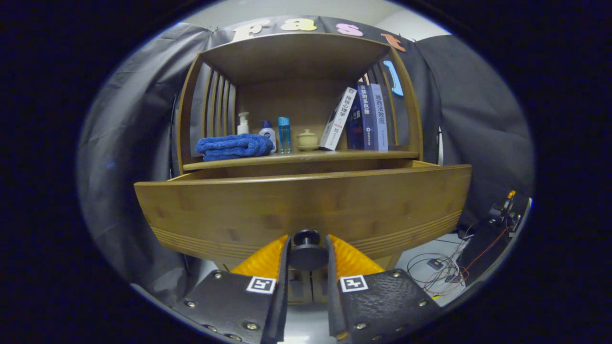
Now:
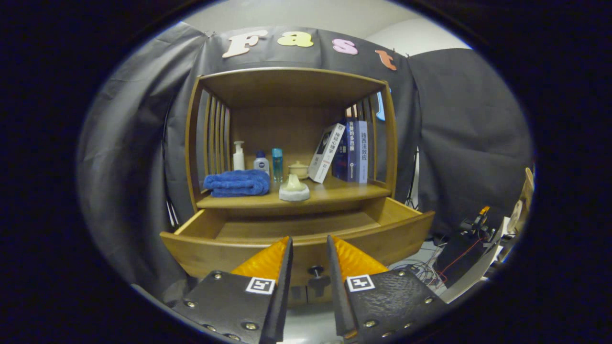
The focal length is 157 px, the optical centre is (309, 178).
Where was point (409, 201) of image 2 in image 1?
hidden
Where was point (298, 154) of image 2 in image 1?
[308, 125]
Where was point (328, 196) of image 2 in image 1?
[338, 154]
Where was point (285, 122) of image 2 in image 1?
[294, 94]
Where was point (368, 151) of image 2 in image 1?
[386, 117]
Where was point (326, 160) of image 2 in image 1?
[337, 124]
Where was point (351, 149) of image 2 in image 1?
[365, 112]
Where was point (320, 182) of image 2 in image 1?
[332, 149]
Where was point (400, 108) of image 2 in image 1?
[417, 86]
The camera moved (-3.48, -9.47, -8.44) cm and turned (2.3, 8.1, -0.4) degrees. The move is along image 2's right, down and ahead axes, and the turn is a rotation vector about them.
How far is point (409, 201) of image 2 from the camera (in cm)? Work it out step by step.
In image 1: hidden, so can't triangulate
Estimated depth ≈ 106.2 cm
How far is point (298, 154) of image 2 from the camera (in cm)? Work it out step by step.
In image 1: (308, 125)
Lens distortion: too large to triangulate
Estimated depth ≈ 69.9 cm
